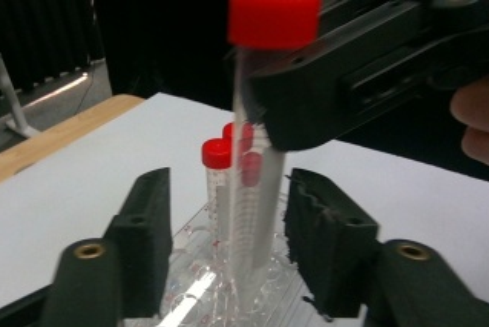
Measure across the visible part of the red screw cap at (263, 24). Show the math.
True size ≈ 2.1 cm
Opposite edges: (229, 24), (316, 24)
Size in the image = 316 - 229 = 87 px
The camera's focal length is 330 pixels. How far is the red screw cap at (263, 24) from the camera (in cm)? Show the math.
Depth = focal length * true size / size in the image = 330 * 2.1 / 87 = 8.0 cm
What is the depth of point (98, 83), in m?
2.222
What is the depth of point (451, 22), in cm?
7.5
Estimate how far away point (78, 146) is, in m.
0.448
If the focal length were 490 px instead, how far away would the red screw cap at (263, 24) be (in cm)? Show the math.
Depth = focal length * true size / size in the image = 490 * 2.1 / 87 = 11.8 cm
